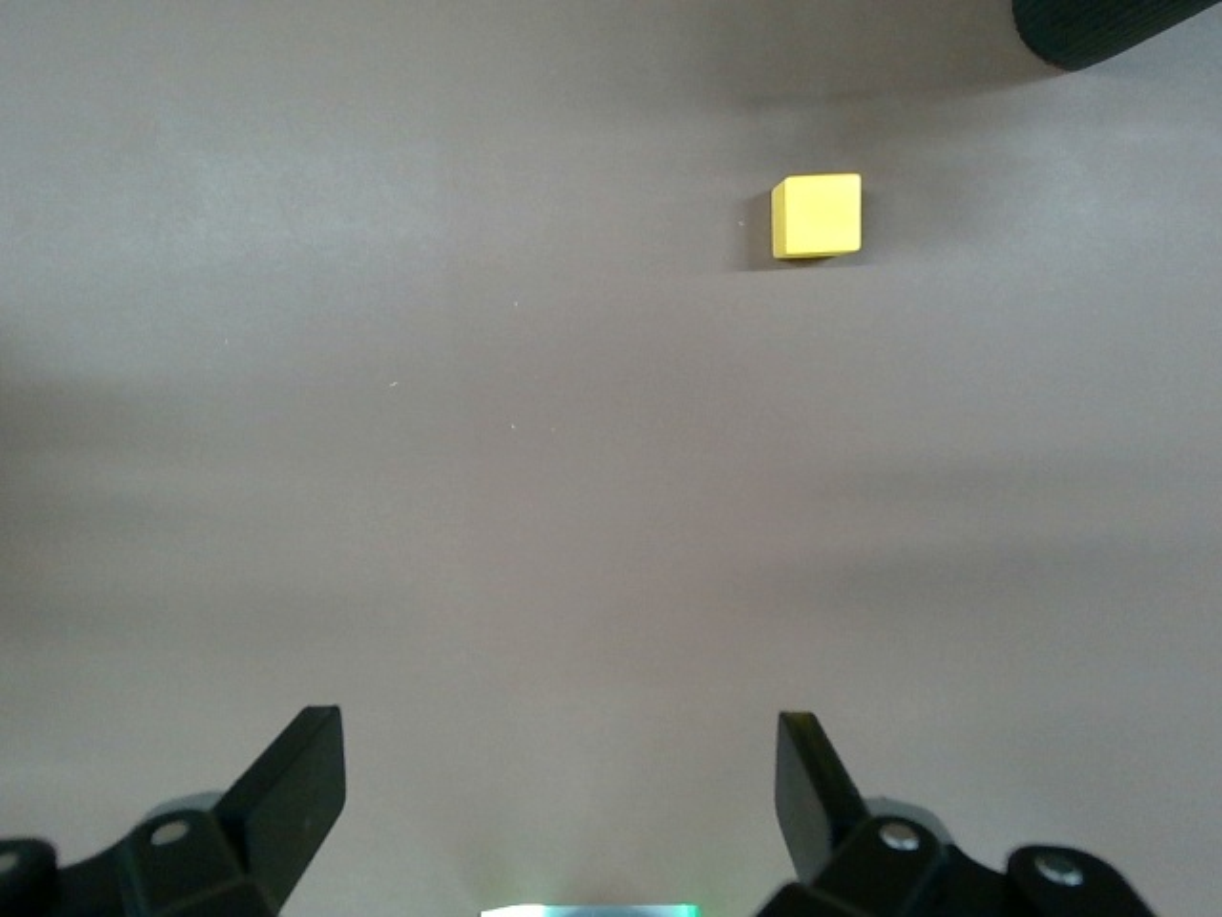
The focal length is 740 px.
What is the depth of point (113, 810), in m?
0.64
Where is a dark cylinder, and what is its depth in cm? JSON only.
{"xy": [1072, 33], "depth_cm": 46.3}
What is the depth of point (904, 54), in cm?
51.0
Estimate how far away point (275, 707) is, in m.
0.62
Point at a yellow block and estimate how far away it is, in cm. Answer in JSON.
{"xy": [816, 209], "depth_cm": 48.4}
